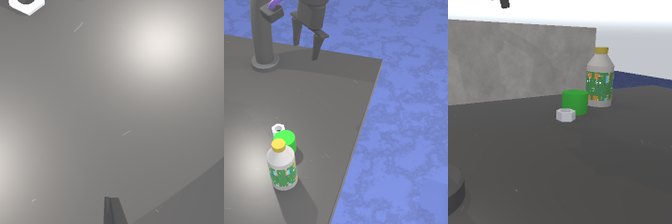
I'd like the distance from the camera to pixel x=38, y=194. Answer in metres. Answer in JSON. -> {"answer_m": 0.339}
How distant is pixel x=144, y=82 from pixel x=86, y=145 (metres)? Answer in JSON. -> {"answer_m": 0.091}
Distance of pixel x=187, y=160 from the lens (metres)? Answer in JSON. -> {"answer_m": 0.361}
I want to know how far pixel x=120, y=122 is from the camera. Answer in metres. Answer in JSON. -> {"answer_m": 0.339}
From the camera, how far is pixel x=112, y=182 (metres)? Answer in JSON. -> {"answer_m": 0.351}
